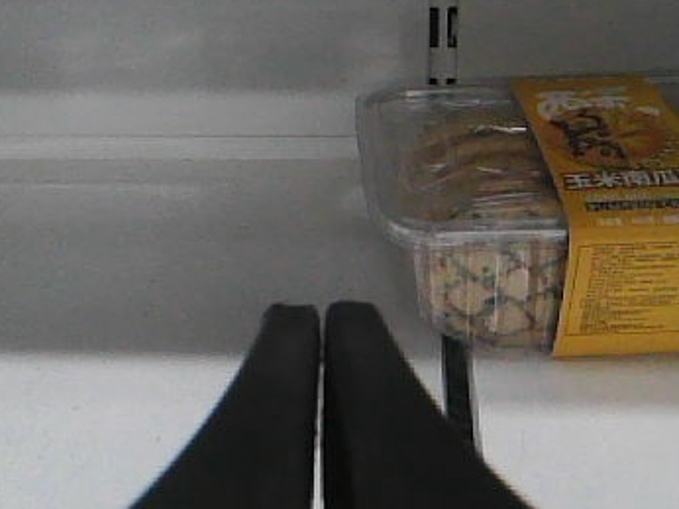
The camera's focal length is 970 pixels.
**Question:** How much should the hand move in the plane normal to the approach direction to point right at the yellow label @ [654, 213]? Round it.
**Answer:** 14 cm right; 11 cm down

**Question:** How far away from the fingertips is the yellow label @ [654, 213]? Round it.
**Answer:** 32 cm

